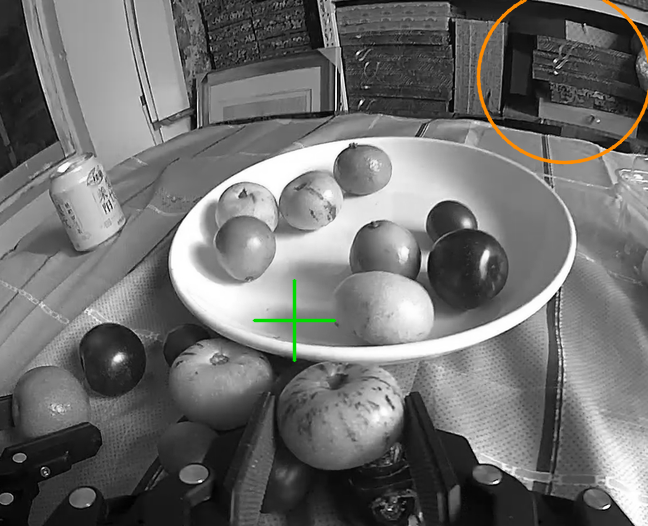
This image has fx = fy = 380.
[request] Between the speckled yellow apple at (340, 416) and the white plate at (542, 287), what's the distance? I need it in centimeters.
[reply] Measured in 3D, the distance from the speckled yellow apple at (340, 416) to the white plate at (542, 287) is 11.5 cm.
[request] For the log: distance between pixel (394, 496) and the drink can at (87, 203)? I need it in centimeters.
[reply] The 3D distance between pixel (394, 496) and the drink can at (87, 203) comes to 35.8 cm.
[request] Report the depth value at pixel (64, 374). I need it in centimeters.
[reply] The distance from the camera to pixel (64, 374) is 15.2 cm.
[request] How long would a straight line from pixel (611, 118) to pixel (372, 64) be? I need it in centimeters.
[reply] Measured point to point, pixel (611, 118) and pixel (372, 64) are 83.0 cm apart.
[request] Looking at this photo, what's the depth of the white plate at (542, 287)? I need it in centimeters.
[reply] The white plate at (542, 287) sits 15.4 cm from the camera.
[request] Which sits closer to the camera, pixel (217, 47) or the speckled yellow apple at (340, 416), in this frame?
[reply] Between pixel (217, 47) and the speckled yellow apple at (340, 416), the lens is nearest to the speckled yellow apple at (340, 416).
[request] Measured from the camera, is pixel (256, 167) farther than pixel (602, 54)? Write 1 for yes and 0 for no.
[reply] 0
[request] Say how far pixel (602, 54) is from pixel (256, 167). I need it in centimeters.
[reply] In the real scene, pixel (602, 54) and pixel (256, 167) are separated by 118.2 cm, point to point.
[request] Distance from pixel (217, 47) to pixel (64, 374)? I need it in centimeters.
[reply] Between pixel (64, 374) and pixel (217, 47), the distance is 170.2 cm.
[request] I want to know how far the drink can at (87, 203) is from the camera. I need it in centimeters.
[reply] The distance from the camera to the drink can at (87, 203) is 31.6 cm.
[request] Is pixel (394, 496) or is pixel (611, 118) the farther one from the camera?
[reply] Of pixel (394, 496) and pixel (611, 118), the one sitting further away is pixel (611, 118).
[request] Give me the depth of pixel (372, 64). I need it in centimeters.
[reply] From where the picture was taken, pixel (372, 64) is about 121.0 cm away.
